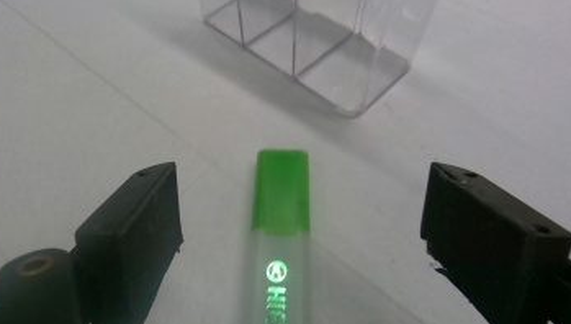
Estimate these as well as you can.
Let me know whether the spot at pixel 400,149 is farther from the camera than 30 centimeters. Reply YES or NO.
NO
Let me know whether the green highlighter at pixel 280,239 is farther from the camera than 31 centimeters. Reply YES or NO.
NO
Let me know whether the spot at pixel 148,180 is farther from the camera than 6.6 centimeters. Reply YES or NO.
YES
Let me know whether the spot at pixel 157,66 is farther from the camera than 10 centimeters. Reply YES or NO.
YES
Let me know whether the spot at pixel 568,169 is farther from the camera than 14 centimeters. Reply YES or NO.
YES
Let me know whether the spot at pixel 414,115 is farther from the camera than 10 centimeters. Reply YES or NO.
YES
